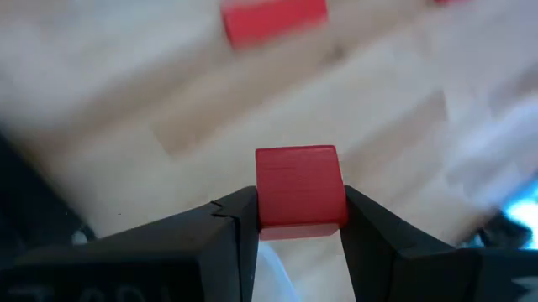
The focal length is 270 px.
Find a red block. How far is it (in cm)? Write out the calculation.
Location: (299, 184)
Edge pixels: (298, 147), (304, 236)
Span in the image = sqrt((304 - 298)^2 + (236 - 147)^2) = 89 px
True span ≈ 3.2 cm
Depth = focal length * true span / span in the image = 270 * 3.2 / 89 = 9.7 cm
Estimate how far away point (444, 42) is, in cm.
31.5
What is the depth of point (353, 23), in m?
0.267
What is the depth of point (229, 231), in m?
0.064
